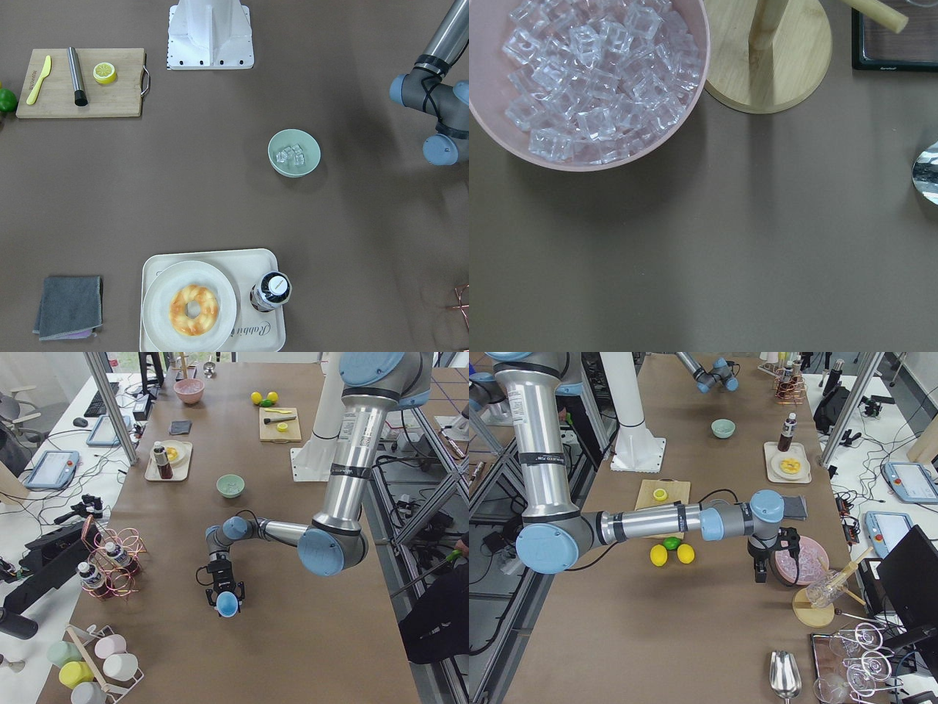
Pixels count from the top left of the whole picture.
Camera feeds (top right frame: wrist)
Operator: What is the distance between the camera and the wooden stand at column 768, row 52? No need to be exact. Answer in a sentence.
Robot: The estimated depth of the wooden stand at column 768, row 52 from the camera is 15 in.
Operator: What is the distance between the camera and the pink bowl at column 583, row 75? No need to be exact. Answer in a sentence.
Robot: The estimated depth of the pink bowl at column 583, row 75 from the camera is 13 in.
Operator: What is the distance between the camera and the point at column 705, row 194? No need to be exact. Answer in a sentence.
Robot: The estimated depth of the point at column 705, row 194 from the camera is 15 in.
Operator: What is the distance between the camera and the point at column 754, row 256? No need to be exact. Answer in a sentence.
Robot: The estimated depth of the point at column 754, row 256 from the camera is 14 in.
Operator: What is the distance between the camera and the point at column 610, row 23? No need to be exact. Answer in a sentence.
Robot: The estimated depth of the point at column 610, row 23 from the camera is 13 in.
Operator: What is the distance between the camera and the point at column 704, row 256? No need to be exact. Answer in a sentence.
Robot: The estimated depth of the point at column 704, row 256 from the camera is 14 in.
